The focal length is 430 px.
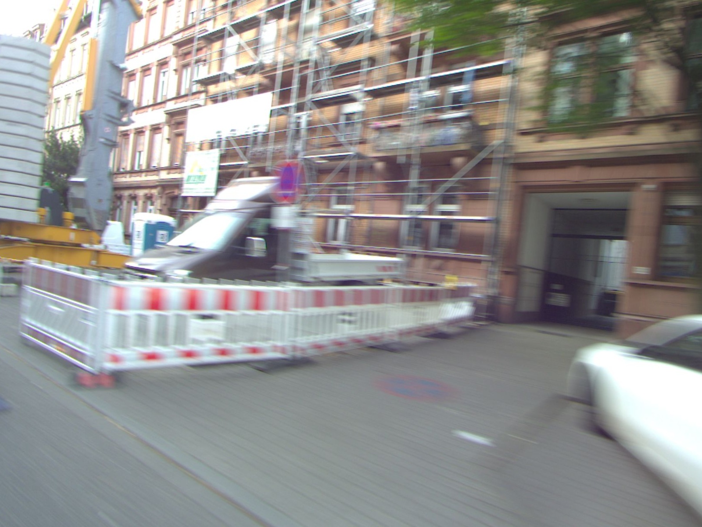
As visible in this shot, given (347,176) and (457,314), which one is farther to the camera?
(347,176)

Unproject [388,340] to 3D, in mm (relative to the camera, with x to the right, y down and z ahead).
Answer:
(643, 1281, 7400)

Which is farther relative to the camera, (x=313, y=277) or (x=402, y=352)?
(x=313, y=277)

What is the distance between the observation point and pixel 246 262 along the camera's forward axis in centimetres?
776

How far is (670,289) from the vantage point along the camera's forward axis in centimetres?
943

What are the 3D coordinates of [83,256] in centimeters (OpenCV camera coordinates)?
(-760, -19, 1290)

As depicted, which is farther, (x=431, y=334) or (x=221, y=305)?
(x=431, y=334)

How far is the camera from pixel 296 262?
9.00 meters

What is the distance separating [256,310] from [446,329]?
5.19 metres

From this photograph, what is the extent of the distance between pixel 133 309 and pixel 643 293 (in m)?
10.5

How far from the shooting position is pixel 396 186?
1439cm

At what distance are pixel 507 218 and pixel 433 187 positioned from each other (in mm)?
2605

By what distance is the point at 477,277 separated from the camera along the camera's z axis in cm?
1238

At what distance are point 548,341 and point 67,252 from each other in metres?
13.0

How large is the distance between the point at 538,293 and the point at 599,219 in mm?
4012

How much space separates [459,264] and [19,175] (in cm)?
1128

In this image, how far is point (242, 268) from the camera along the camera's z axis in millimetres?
7614

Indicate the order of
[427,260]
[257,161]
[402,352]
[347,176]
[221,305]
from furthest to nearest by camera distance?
[257,161]
[347,176]
[427,260]
[402,352]
[221,305]

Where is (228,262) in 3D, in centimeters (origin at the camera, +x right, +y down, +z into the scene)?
(-205, -1, 748)

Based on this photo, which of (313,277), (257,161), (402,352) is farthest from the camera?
(257,161)

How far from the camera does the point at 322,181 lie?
1681cm

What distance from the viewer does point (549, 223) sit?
14185mm

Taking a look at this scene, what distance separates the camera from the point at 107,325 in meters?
7.78
